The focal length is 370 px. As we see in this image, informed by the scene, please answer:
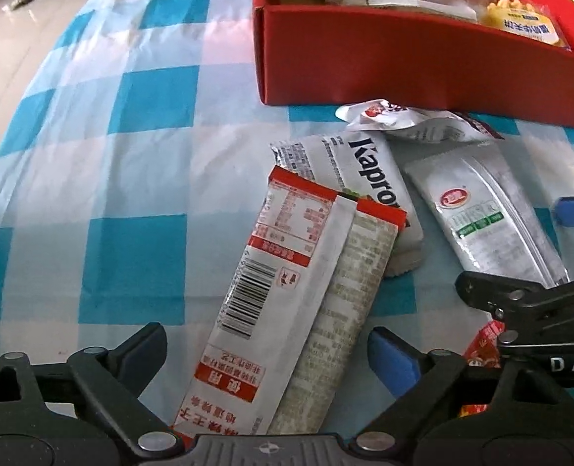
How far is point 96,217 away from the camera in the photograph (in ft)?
0.584

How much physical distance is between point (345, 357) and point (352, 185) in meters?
0.078

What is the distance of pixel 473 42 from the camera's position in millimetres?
163

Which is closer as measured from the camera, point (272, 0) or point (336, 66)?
point (336, 66)

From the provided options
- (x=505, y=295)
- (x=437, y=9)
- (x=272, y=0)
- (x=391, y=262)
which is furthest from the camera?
(x=272, y=0)

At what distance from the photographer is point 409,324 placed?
6.50 inches

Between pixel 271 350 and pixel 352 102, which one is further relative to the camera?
pixel 352 102

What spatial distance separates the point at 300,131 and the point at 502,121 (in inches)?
5.72

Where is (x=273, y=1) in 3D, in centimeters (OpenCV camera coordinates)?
(-0.9, -18.3, 25.1)

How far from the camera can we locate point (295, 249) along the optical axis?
14.9 centimetres

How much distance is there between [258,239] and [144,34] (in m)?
0.204

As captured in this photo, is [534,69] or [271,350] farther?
[534,69]

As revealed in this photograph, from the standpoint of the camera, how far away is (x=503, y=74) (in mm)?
183

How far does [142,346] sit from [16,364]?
4.6 cm

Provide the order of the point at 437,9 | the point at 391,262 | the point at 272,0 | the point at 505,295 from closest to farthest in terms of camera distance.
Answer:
the point at 505,295 → the point at 391,262 → the point at 437,9 → the point at 272,0

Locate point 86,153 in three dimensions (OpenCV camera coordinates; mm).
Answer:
(-118, -49, 194)

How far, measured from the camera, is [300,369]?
140 mm

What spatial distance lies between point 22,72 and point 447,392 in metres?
0.903

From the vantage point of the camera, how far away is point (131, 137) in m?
0.198

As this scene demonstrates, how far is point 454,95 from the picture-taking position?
20.3 cm

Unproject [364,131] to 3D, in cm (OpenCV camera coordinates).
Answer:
(4.0, -5.2, 18.4)

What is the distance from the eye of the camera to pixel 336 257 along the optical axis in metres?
0.148

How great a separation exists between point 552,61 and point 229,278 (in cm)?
23.0
